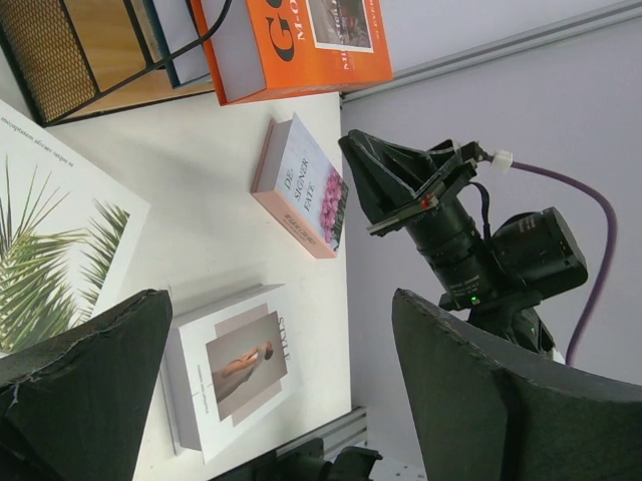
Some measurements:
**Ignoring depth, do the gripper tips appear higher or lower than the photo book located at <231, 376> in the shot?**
Higher.

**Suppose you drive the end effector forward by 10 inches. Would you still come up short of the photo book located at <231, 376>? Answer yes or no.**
No.

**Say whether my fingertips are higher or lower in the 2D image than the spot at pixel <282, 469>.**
Higher.

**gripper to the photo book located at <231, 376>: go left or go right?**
Left.

